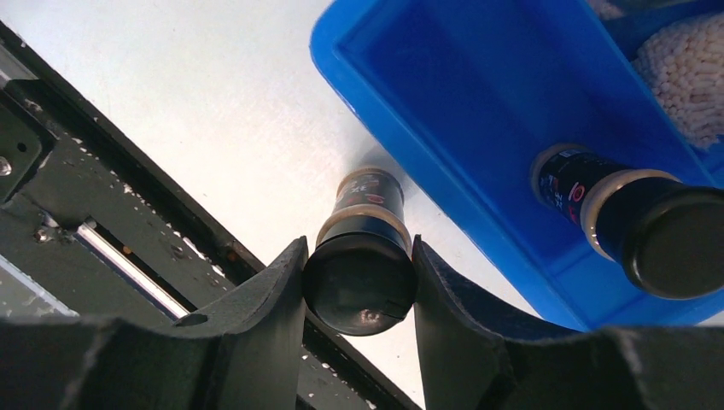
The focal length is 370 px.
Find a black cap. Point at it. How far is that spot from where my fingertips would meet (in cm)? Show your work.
Where the fingertips would meet: pixel (360, 247), depth ~ 14.9 cm
Black cap: pixel (360, 279), depth ~ 12.3 cm
Ahead = object depth - fingertip depth = 12.3 - 14.9 = -2.6 cm
Right of the fingertips ~ 0.0 cm
Down from the fingertips ~ 0.8 cm
Distance = sqrt(ahead**2 + right**2 + down**2) = sqrt((-2.6)**2 + 0.0**2 + 0.8**2) = 2.7 cm
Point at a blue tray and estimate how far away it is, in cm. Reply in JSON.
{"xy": [475, 81], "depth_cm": 20.7}
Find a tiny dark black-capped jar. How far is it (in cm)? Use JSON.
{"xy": [650, 219], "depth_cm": 12.1}
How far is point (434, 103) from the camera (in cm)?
21.2
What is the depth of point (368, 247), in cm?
12.2
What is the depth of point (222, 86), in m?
0.224
